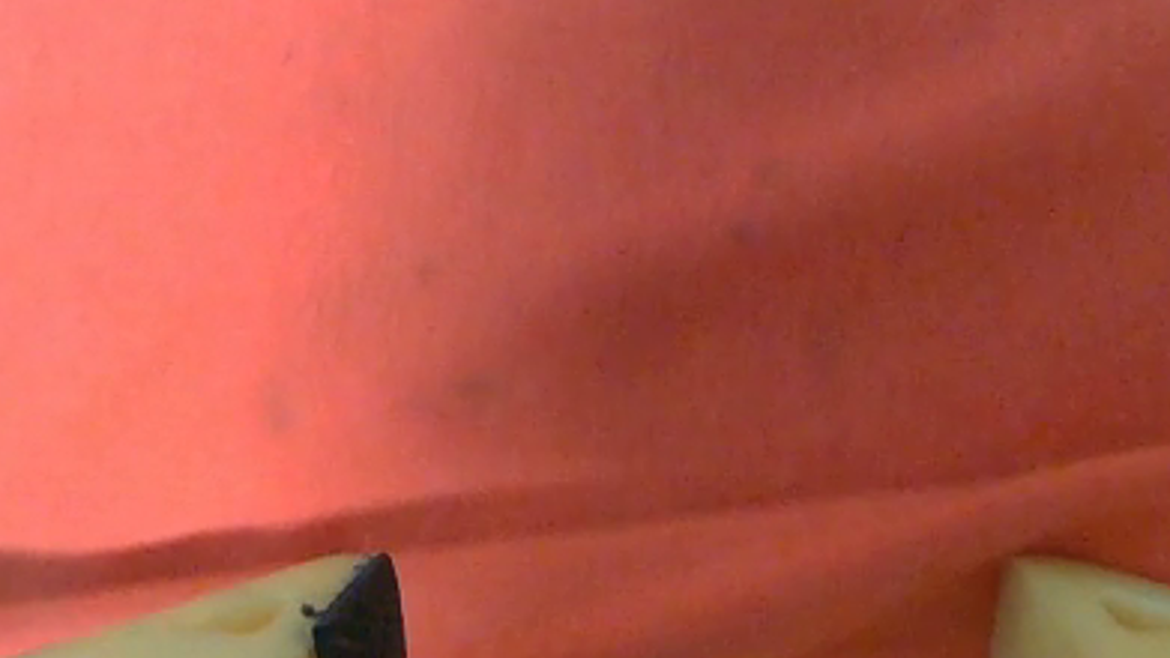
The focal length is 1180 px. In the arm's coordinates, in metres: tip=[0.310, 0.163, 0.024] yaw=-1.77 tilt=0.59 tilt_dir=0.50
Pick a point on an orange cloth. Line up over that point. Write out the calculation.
Orange cloth: at (704, 46)
Spot straight below the gripper: (755, 562)
Error right in the picture ≈ -0.005 m
Error up in the picture ≈ 0.046 m
Picture right, in the arm's axes = (cos(yaw), sin(yaw)) = (cos(-1.77), sin(-1.77)) = (-0.198, -0.980)
Picture up, in the arm's axes = (-sin(yaw), cos(yaw)) = (0.980, -0.198)
Move = error right × picture right + error up × picture up = -0.005 × (-0.198, -0.980) + 0.046 × (0.980, -0.198) = (0.046, -0.004) m
Target = tip + move = (0.310, 0.163) + (0.046, -0.004) = (0.356, 0.159) m
Length of the move = √(0.046² + (-0.004)²) = 0.046 m
Lined up to begin with (within 0.02 m)? 0.046 ≥ 0.02, so no
